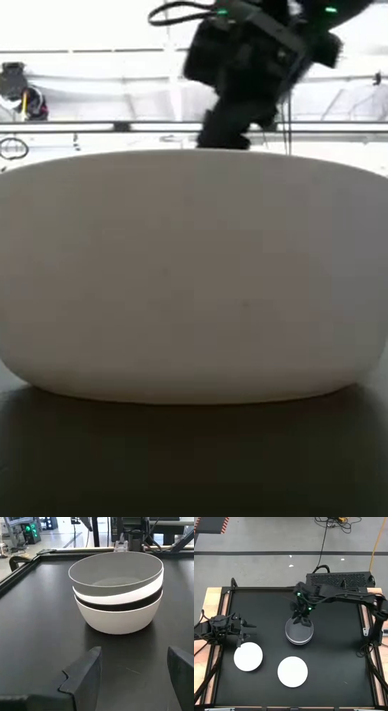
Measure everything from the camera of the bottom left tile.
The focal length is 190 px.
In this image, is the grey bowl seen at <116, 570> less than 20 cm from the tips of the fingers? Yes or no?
no
